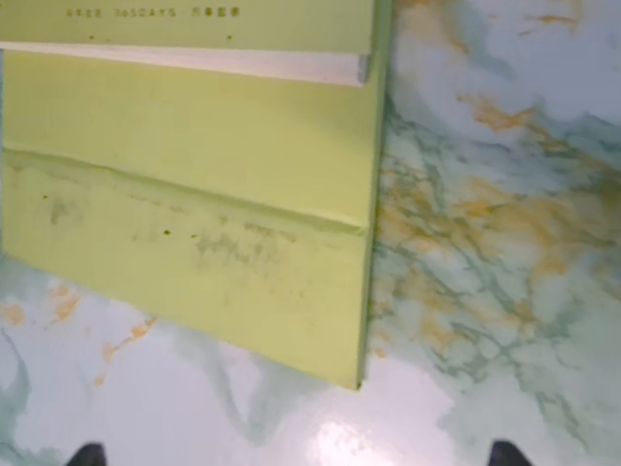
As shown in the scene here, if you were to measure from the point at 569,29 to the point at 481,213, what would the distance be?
0.137 feet

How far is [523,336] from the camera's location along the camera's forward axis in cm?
14.0

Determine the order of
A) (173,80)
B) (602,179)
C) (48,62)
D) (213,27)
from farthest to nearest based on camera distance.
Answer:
1. (48,62)
2. (173,80)
3. (213,27)
4. (602,179)

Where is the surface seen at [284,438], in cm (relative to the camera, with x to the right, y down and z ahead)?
(-0.7, 5.2, 17.6)

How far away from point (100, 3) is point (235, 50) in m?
0.05

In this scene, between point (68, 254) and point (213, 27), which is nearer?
point (213, 27)

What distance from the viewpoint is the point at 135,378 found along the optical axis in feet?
0.67

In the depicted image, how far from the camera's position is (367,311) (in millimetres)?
157

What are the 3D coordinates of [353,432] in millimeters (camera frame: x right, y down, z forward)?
(11, 47, 165)

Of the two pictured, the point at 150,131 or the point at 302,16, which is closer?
the point at 302,16

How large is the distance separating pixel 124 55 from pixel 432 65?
101 millimetres

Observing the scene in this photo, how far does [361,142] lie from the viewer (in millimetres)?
150

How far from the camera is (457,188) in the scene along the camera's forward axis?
141 millimetres

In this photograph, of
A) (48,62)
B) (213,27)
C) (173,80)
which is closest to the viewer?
(213,27)

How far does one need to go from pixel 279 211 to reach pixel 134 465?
0.336 feet

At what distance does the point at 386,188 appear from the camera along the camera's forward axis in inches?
5.88

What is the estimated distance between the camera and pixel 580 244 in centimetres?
13.1

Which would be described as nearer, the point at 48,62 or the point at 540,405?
the point at 540,405

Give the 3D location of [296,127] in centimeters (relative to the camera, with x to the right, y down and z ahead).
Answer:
(-0.4, -2.7, 15.8)

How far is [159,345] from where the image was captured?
0.642 feet

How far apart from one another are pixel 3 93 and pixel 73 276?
0.07m

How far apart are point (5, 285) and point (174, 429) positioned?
0.09 meters

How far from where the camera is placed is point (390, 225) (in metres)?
0.15
